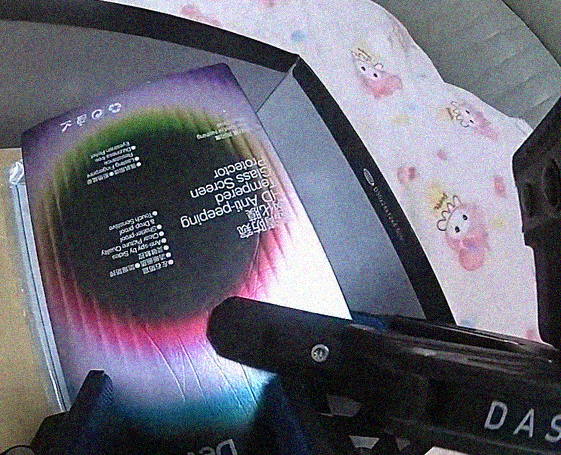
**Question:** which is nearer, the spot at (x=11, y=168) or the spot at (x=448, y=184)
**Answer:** spot at (x=11, y=168)

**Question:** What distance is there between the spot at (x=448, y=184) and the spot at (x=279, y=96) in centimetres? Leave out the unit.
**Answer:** 24.6

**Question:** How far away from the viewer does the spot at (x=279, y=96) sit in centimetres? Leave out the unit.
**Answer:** 27.4

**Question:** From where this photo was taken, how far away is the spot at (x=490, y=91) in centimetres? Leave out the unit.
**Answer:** 67.1

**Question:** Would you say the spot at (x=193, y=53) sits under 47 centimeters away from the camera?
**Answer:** yes

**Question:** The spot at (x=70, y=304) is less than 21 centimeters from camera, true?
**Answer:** yes

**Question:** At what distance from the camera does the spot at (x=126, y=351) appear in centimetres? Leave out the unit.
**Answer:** 12.0

